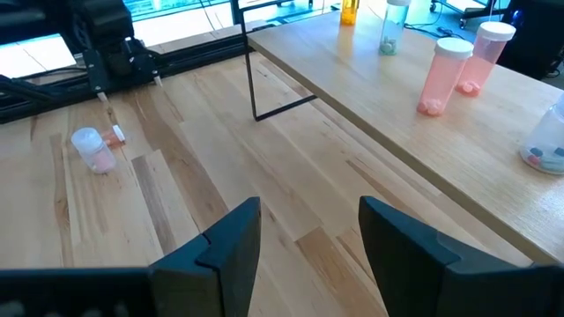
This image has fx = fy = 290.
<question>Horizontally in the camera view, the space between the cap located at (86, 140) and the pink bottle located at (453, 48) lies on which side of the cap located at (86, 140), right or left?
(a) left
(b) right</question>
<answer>(b)</answer>
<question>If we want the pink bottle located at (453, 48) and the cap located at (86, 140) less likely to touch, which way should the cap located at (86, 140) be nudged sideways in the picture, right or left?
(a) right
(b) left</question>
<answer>(b)</answer>
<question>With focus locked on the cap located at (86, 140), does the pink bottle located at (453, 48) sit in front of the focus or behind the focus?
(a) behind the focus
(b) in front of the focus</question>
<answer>(b)</answer>
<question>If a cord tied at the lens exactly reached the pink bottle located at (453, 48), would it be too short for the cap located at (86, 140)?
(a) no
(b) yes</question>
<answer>(b)</answer>
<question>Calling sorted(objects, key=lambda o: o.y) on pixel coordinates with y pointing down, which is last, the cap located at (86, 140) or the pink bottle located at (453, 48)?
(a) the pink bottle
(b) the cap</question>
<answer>(b)</answer>
